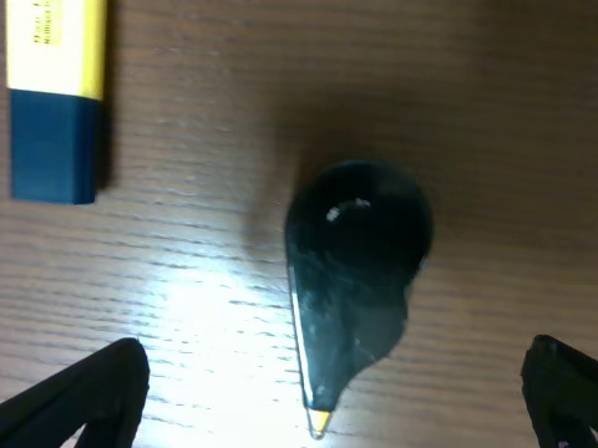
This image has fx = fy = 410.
Give me the range from the camera to the spot at pixel x=80, y=225.
[A] 7.2 cm [B] 14.6 cm
Answer:
[B]
Give me the range from the camera to the spot at pixel x=521, y=87.
[A] 20.5 cm [B] 12.7 cm
Answer:
[B]
Give me the range from the camera to the spot at pixel x=25, y=289.
[A] 7.9 cm [B] 15.1 cm
Answer:
[B]
Give me the range from the camera to the spot at pixel x=475, y=71.
[A] 8.3 cm [B] 30.0 cm [C] 12.7 cm [D] 19.6 cm
Answer:
[C]
Give me the range from the camera to the spot at pixel x=207, y=357.
[A] 15.1 cm [B] 10.5 cm
Answer:
[A]
Give me the range from the camera to the spot at pixel x=386, y=324.
[A] 7.2 cm [B] 12.8 cm
Answer:
[B]
